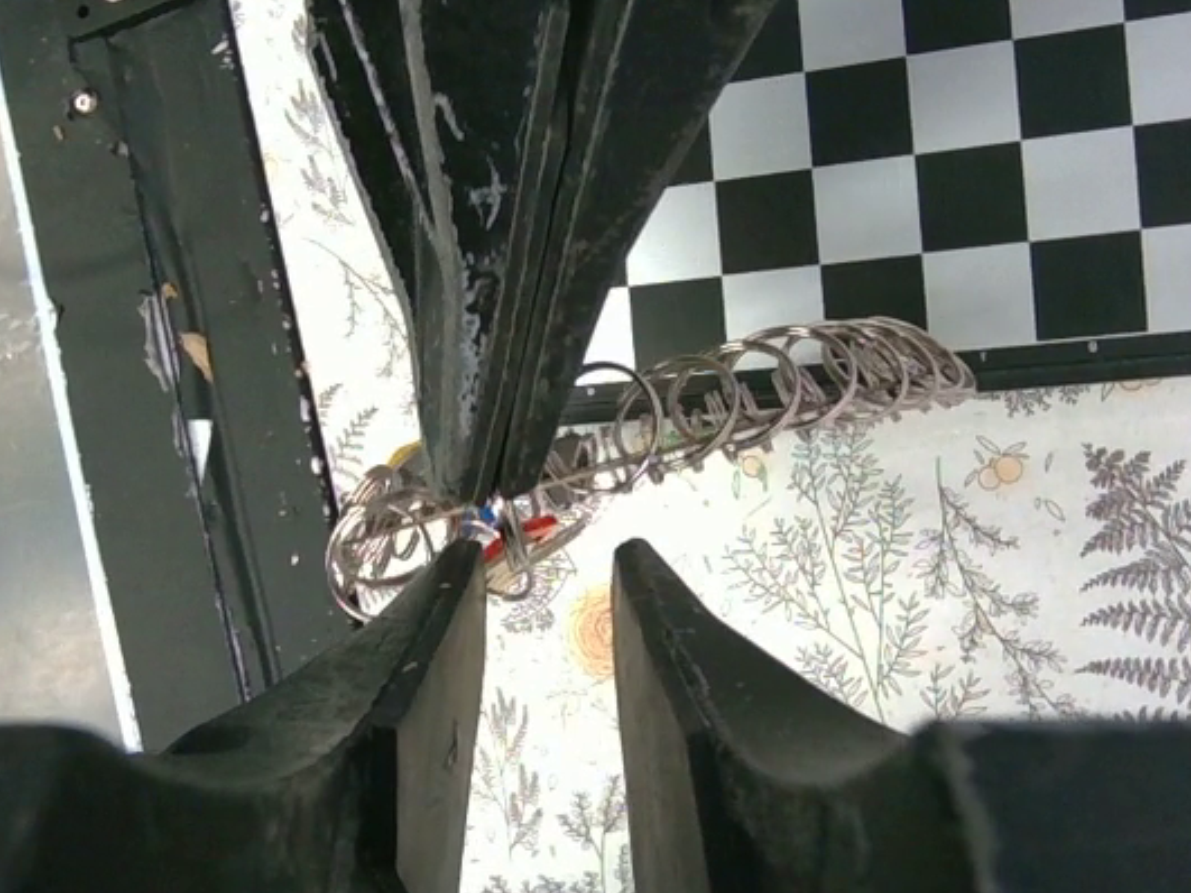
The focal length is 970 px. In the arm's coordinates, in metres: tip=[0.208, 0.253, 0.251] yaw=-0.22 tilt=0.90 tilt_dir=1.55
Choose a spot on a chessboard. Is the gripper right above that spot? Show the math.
Chessboard: pixel (994, 164)
Spot straight below the gripper: (706, 487)
Gap right in the picture ≈ 0.104 m
Gap up in the picture ≈ 0.114 m
Picture right, in the arm's axes = (cos(yaw), sin(yaw)) = (cos(-0.22), sin(-0.22)) = (0.976, -0.218)
Picture up, in the arm's axes = (-sin(yaw), cos(yaw)) = (0.218, 0.976)
Move = gap right × picture right + gap up × picture up = 0.104 × (0.976, -0.218) + 0.114 × (0.218, 0.976) = (0.126, 0.089) m
Goal = tip + move = (0.208, 0.253) + (0.126, 0.089) = (0.334, 0.342) m
Length of the move = √(0.126² + 0.089²) = 0.154 m
Lined up (within 0.02 m)? 0.154 ≥ 0.02, so no
